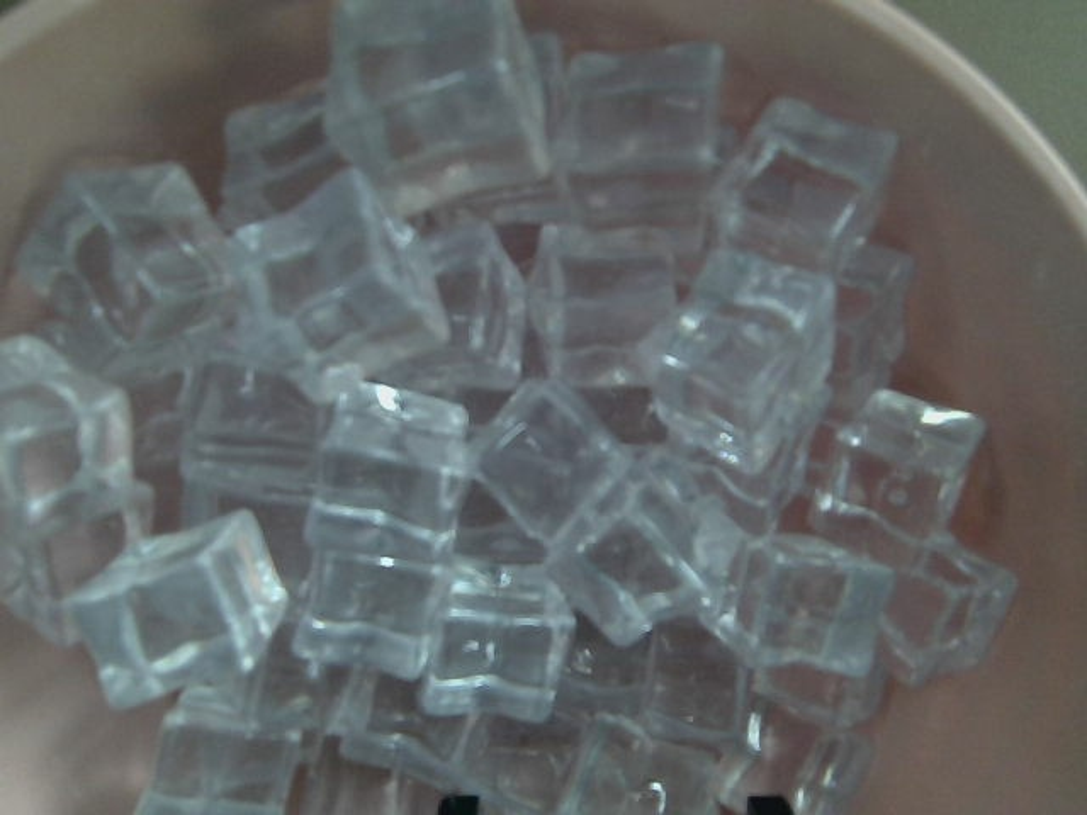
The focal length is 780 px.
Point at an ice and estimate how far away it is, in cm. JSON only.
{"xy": [187, 610], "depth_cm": 12.7}
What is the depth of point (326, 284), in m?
0.114
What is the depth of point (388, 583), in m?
0.135
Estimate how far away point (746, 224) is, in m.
0.119
